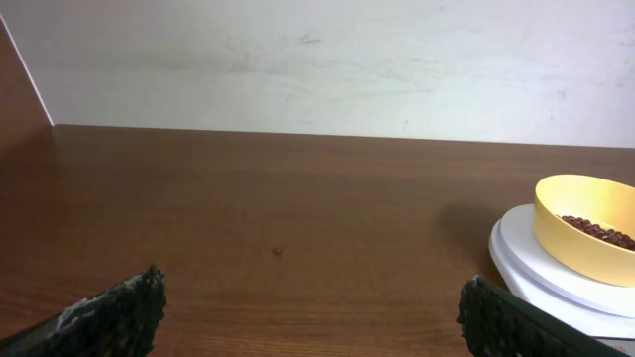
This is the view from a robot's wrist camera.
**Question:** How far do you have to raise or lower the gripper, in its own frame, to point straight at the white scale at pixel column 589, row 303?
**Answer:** Down: 13.6 cm.

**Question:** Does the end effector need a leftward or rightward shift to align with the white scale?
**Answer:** Right.

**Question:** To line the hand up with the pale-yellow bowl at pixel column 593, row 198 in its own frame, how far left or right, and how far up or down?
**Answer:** Right: 28.3 cm; down: 9.0 cm.

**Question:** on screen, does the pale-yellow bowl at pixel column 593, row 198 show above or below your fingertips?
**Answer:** Above.

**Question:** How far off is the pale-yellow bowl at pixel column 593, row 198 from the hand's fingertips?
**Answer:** Approx. 36.7 cm.

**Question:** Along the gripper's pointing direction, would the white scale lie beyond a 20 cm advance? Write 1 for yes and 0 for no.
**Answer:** 0

